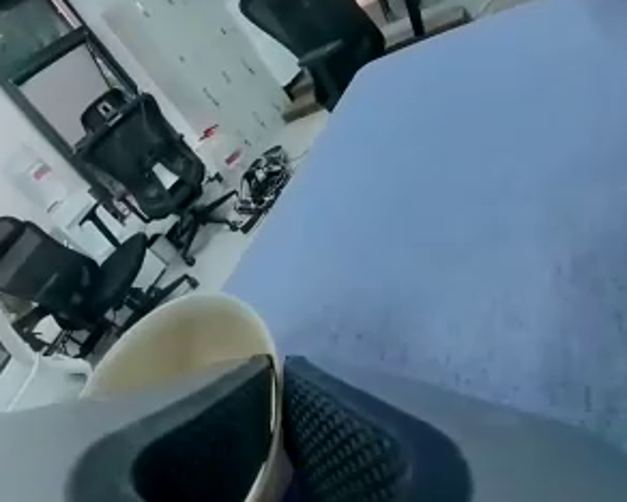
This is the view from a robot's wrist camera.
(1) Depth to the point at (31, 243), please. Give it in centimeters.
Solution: 149.8 centimeters
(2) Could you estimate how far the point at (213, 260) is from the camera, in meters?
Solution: 2.051 meters
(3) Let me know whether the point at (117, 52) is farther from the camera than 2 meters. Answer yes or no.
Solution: yes
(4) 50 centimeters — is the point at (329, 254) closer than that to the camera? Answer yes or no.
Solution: yes
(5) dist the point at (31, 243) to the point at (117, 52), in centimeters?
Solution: 205.4 centimeters
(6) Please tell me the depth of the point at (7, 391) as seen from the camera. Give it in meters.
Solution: 1.057 meters
